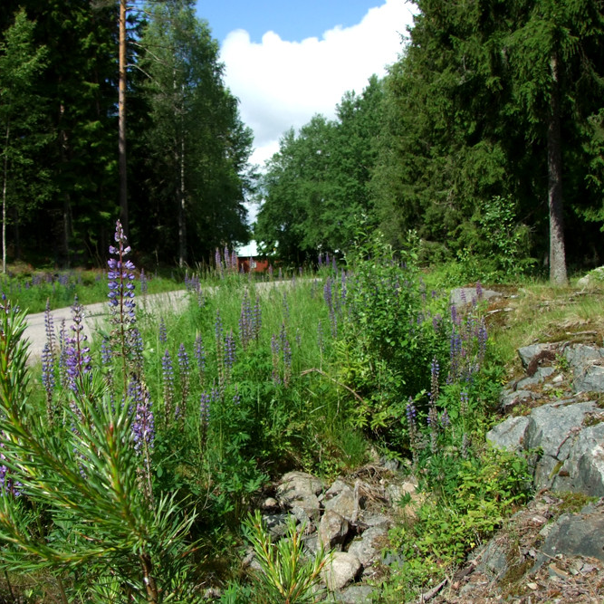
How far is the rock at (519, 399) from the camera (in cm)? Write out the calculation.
Endpoints: (500, 408), (534, 392)
Actual size ≈ 32.6 cm
Size in the image = sqrt((534 - 500)^2 + (408 - 392)^2) = 38 px
Focal length ≈ 550 px
Depth = focal length * actual size / size in the image = 550 * 32.6 / 38 = 471.8 cm
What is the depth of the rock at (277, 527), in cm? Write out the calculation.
Endpoints: (273, 514), (273, 541)
Actual size ≈ 18.8 cm
Size in the image = 541 - 514 = 27 px
Depth = focal length * actual size / size in the image = 550 * 18.8 / 27 = 383.0 cm
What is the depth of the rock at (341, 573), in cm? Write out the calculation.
Endpoints: (323, 569), (360, 569)
Actual size ≈ 24.5 cm
Size in the image = 360 - 323 = 37 px
Depth = focal length * actual size / size in the image = 550 * 24.5 / 37 = 364.2 cm
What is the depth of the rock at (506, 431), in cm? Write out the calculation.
Endpoints: (486, 433), (527, 433)
Actual size ≈ 32.1 cm
Size in the image = 527 - 486 = 41 px
Depth = focal length * actual size / size in the image = 550 * 32.1 / 41 = 430.6 cm
